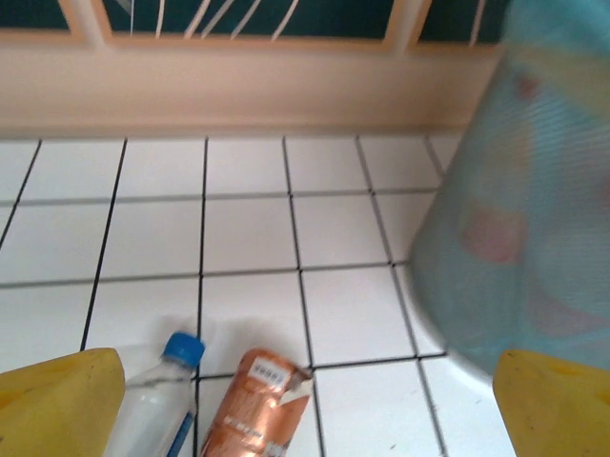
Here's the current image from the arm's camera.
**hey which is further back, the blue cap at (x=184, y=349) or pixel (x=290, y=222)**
pixel (x=290, y=222)

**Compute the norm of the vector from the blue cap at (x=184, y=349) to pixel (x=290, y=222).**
18.2 cm

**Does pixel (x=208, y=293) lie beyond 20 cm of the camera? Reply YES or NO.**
YES

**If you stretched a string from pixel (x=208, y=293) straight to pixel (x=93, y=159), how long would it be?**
23.2 cm

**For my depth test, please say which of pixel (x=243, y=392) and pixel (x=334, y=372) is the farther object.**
pixel (x=334, y=372)

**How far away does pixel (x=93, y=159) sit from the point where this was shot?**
45.0 cm

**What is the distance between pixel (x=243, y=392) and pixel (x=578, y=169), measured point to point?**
24.0 cm

